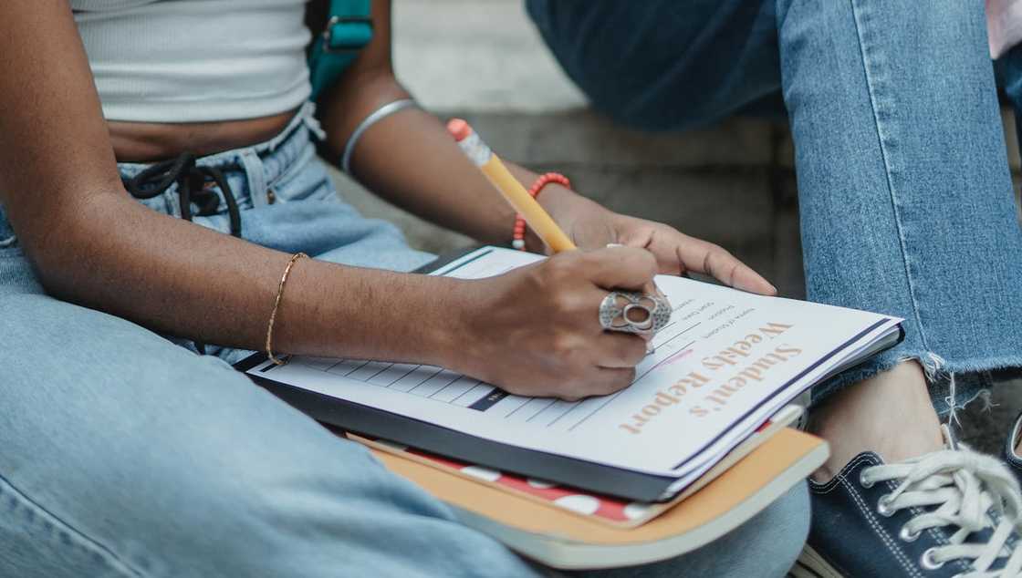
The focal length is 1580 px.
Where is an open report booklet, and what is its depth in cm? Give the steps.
Location: (607, 431)
Edges: (249, 375), (899, 339)
Apparent span = √((899 - 249)² + (375 - 339)²) = 651 px
Physical span ≈ 34.2 cm
Depth = focal length · physical span / apparent span = 1580 · 34.2 / 651 = 83.0 cm
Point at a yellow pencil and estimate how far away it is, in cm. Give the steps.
Location: (509, 186)
Edges: (451, 119), (567, 250)
Apparent span = √((567 - 451)² + (250 - 119)²) = 175 px
Physical span ≈ 9.5 cm
Depth = focal length · physical span / apparent span = 1580 · 9.5 / 175 = 85.8 cm
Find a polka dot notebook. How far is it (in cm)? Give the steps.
Location: (580, 498)
Edges: (348, 436), (798, 415)
Apparent span = √((798 - 348)² + (436 - 415)²) = 450 px
Physical span ≈ 22.0 cm
Depth = focal length · physical span / apparent span = 1580 · 22.0 / 450 = 77.2 cm
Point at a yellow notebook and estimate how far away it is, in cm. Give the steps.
Location: (616, 541)
Edges: (392, 470), (825, 459)
Apparent span = √((825 - 392)² + (470 - 459)²) = 433 px
Physical span ≈ 20.8 cm
Depth = focal length · physical span / apparent span = 1580 · 20.8 / 433 = 75.9 cm
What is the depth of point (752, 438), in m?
0.79
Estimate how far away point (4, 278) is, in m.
0.94
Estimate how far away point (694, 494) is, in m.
0.78
